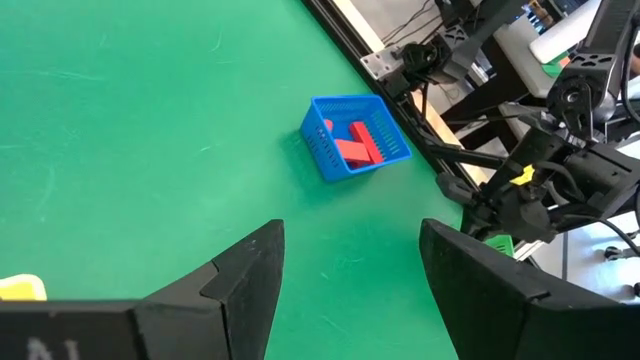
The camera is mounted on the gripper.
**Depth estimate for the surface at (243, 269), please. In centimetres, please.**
7.0 cm, roughly.

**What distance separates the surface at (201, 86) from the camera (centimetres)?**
The depth is 38.7 cm.

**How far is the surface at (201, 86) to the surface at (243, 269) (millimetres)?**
Just about 367 mm.

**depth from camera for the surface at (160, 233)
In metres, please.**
0.290 m from the camera.

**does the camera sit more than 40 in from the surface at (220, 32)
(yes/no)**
No.

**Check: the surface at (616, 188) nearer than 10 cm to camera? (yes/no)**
No.

